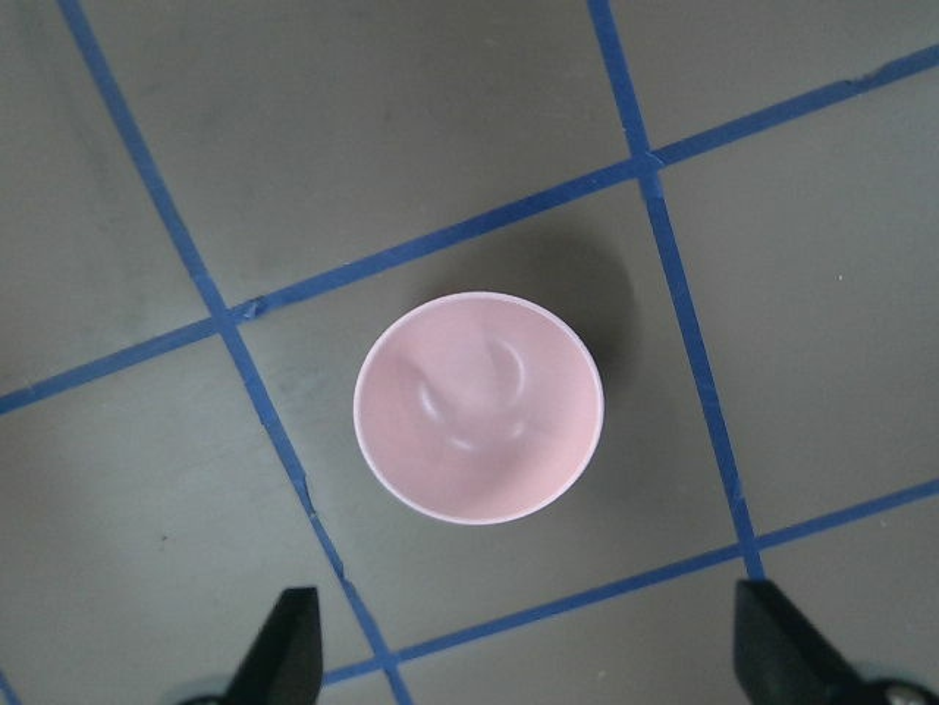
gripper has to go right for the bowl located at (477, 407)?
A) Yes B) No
B)

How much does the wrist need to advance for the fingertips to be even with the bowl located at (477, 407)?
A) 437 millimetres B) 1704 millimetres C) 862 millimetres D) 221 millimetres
D)

